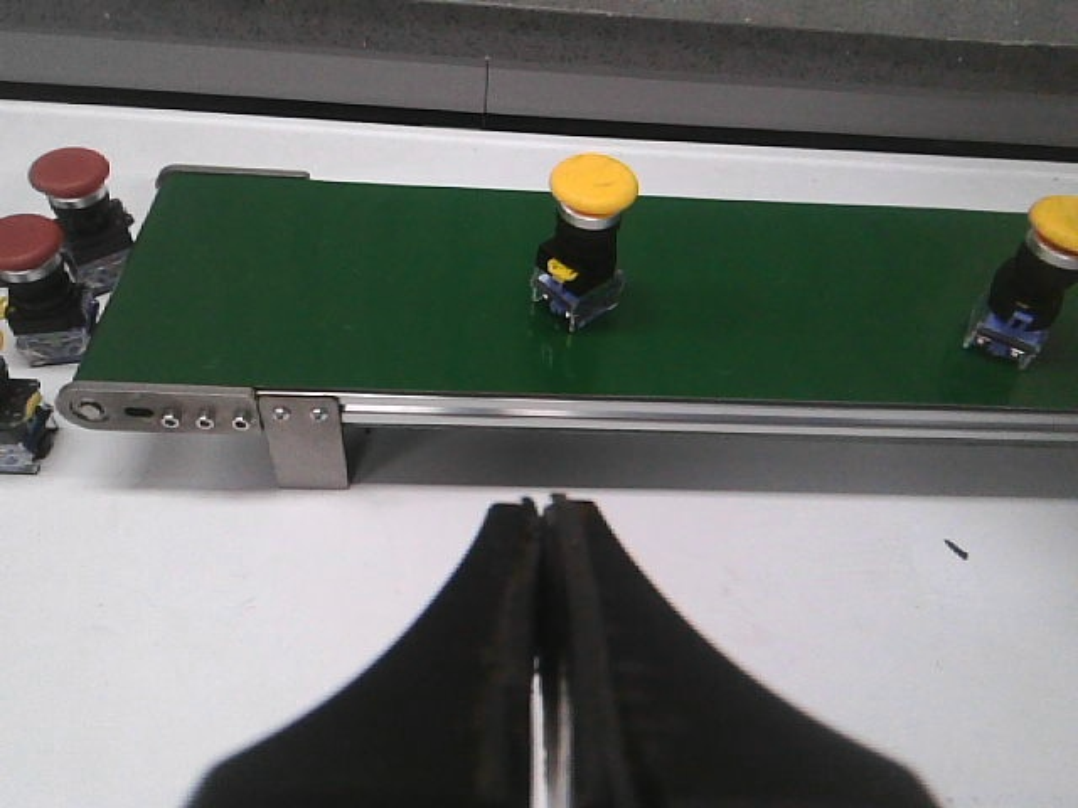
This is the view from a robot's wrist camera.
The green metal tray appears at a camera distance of thirty-nine centimetres.
